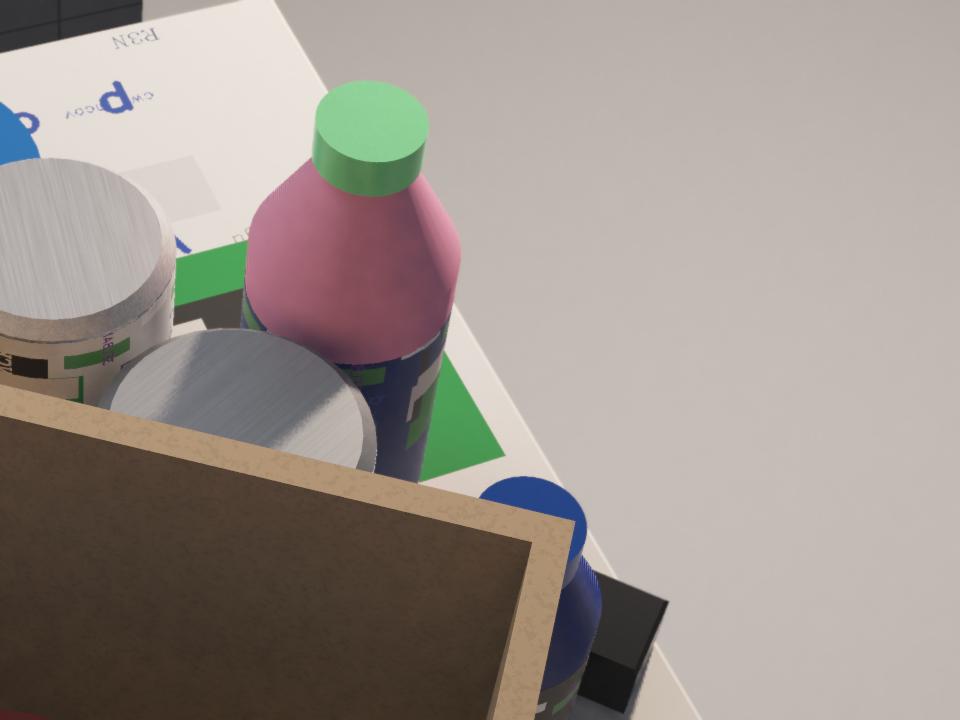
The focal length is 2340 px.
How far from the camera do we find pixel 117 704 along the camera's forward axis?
1.999 feet

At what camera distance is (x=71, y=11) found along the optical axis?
105.1 cm

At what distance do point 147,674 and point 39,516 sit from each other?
0.211 ft

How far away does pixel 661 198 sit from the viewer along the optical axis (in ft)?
6.02

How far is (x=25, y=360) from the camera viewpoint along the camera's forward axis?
24.09 inches

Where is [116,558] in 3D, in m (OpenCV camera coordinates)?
(-0.087, 0.047, 0.558)

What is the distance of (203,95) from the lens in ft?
2.75

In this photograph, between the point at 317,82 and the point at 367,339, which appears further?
the point at 317,82

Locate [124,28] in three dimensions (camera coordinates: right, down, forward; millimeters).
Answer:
(-130, -121, 853)

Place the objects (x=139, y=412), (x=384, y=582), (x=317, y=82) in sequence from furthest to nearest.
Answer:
(x=317, y=82)
(x=139, y=412)
(x=384, y=582)

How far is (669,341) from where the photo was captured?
5.710 feet

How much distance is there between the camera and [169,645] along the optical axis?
1.912 ft

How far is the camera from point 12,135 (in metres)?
0.75

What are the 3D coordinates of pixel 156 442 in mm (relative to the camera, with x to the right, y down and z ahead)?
(-73, 19, 525)

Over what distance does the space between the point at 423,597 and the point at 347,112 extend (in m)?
0.14

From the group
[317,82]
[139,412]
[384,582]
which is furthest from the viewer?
[317,82]

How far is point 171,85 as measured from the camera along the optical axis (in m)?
0.84

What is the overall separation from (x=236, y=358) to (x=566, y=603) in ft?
0.36

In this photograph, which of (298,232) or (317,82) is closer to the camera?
(298,232)

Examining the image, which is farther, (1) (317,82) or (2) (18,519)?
(1) (317,82)

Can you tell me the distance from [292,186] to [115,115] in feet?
0.69

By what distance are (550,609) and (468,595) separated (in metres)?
0.04

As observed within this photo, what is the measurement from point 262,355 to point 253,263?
0.03 metres
